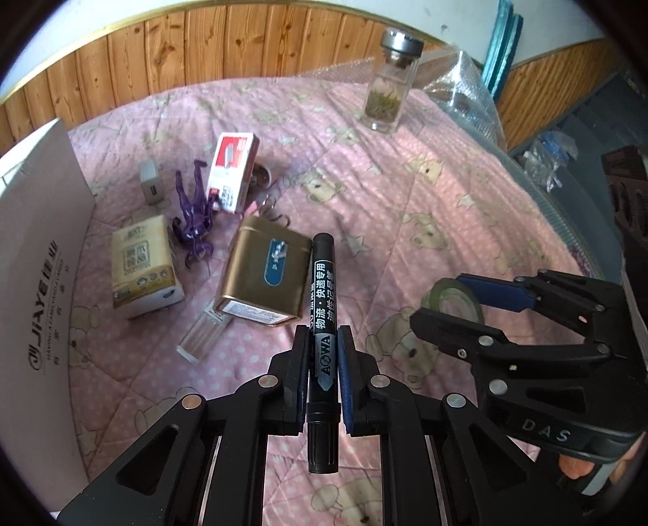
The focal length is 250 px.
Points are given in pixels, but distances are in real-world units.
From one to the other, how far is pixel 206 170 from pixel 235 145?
0.077 m

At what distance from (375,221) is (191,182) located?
19.7cm

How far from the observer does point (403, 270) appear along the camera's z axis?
0.691 ft

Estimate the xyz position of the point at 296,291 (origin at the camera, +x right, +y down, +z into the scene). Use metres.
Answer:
(-0.014, 0.013, 0.139)

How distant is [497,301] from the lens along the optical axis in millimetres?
131

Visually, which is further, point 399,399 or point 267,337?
point 267,337

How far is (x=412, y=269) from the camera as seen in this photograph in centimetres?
21.2

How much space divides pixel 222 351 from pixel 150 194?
0.578 feet

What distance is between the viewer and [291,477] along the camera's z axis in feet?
0.366

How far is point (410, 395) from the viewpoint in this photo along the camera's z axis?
71 mm

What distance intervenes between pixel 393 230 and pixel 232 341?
0.578ft

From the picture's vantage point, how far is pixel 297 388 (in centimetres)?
7.9

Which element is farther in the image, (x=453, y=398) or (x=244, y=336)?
(x=244, y=336)

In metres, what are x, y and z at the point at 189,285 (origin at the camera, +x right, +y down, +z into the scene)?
(-0.099, 0.013, 0.170)

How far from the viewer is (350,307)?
18.3cm

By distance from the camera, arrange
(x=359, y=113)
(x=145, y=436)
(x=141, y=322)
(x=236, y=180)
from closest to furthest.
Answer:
(x=145, y=436) < (x=141, y=322) < (x=236, y=180) < (x=359, y=113)

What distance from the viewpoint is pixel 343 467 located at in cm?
11.9

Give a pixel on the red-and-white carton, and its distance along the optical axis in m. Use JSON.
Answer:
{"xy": [233, 178], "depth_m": 0.195}
